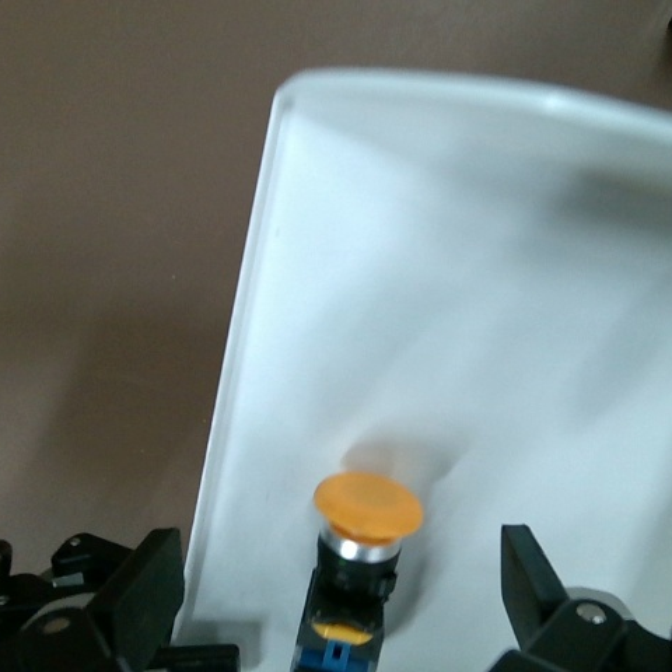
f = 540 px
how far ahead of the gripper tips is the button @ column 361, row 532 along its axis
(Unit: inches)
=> 2.3
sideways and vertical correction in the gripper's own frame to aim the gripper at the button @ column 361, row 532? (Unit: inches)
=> right by 0.2 and down by 1.1
